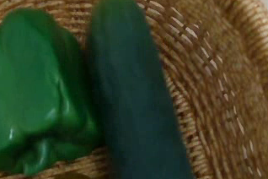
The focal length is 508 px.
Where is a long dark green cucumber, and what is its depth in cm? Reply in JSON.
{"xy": [149, 149], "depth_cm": 23.1}
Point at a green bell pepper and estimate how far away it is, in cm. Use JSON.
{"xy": [24, 111], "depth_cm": 26.8}
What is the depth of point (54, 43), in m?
0.275
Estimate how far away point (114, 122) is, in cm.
24.3
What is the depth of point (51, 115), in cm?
26.1
